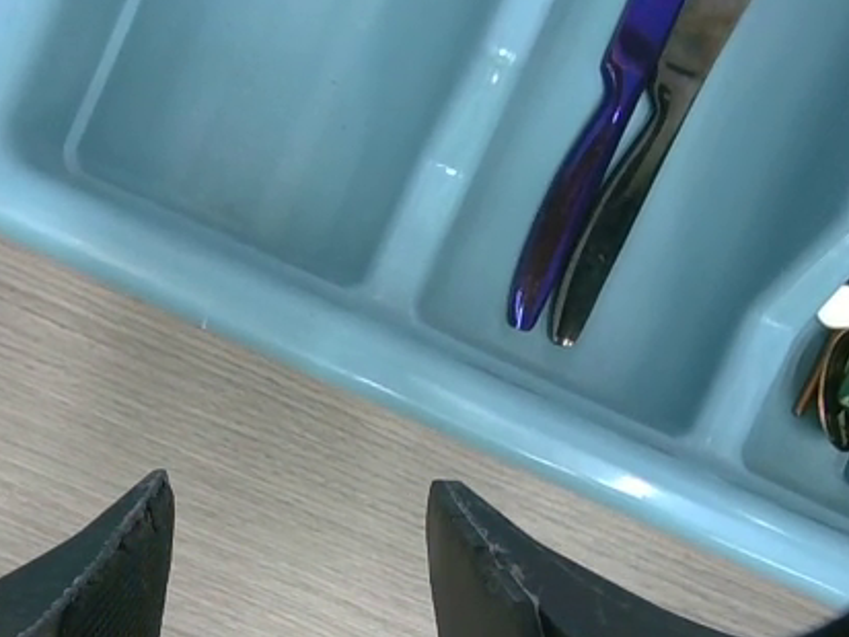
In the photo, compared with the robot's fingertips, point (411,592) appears lower.
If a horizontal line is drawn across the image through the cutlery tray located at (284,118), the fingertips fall below it.
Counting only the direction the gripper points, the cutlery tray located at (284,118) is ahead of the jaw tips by 0.191m.
